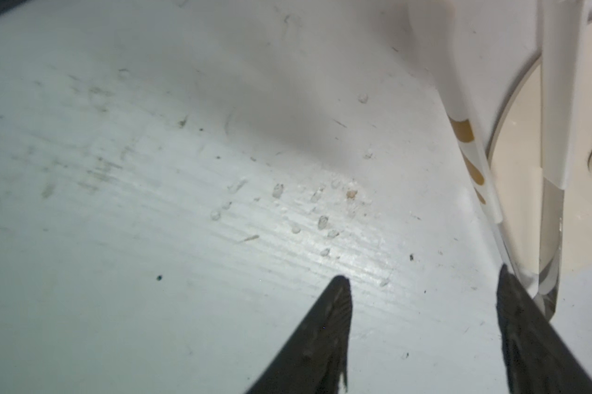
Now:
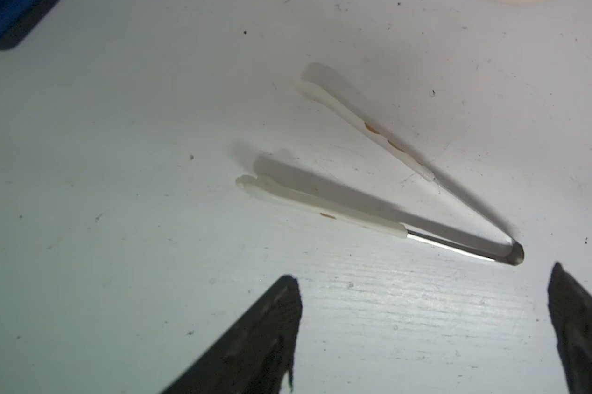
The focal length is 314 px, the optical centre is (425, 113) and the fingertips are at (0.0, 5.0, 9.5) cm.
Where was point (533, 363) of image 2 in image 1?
out of view
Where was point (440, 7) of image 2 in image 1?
[459, 265]
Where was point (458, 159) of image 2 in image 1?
out of view
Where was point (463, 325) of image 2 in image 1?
out of view
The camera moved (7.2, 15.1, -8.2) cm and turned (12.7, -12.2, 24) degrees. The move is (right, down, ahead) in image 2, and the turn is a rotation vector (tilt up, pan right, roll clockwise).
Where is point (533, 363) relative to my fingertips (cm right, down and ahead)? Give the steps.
In image 1: out of view, so can't triangulate
Depth by eye ≈ 21.8 cm
Right of the camera ≈ 7.5 cm
Down from the camera ≈ 16.3 cm
From the fingertips = (right, down, depth) - fingertips = (7.5, 16.3, 21.8) - (0.0, 5.0, 9.5) = (7.5, 11.3, 12.3) cm
Between the fingers? no
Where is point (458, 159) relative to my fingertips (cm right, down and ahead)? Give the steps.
In image 1: out of view, so can't triangulate
Depth by eye ≈ 21.2 cm
Right of the camera ≈ 2.2 cm
Down from the camera ≈ 2.9 cm
From the fingertips = (right, down, depth) - fingertips = (2.2, 2.9, 21.2) - (0.0, 5.0, 9.5) = (2.2, -2.1, 11.7) cm
Between the fingers? no
